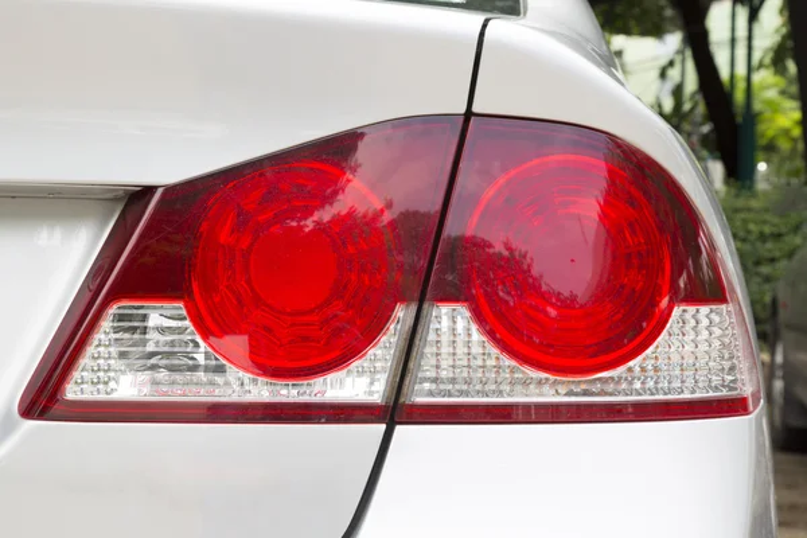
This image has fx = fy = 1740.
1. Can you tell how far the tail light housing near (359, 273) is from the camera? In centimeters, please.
The depth of the tail light housing near (359, 273) is 105.6 centimeters.
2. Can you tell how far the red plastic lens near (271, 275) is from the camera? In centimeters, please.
The depth of the red plastic lens near (271, 275) is 104.7 centimeters.
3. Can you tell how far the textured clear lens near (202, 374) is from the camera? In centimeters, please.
The depth of the textured clear lens near (202, 374) is 104.9 centimeters.
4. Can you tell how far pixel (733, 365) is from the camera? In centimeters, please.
The depth of pixel (733, 365) is 109.4 centimeters.
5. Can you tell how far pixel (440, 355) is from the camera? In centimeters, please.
The depth of pixel (440, 355) is 106.4 centimeters.
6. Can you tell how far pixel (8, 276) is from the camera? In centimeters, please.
The depth of pixel (8, 276) is 104.4 centimeters.
